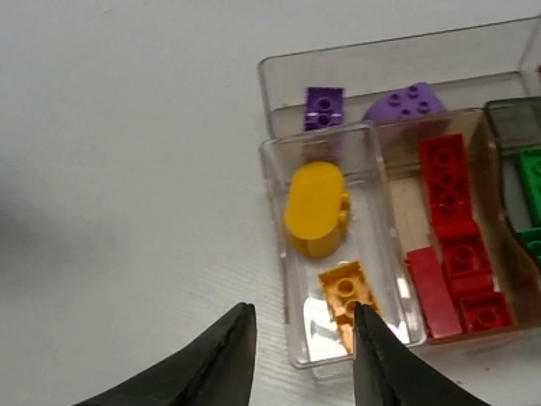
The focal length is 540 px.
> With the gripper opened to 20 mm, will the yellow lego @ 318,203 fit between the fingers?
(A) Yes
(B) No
B
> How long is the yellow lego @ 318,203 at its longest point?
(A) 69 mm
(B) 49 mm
A
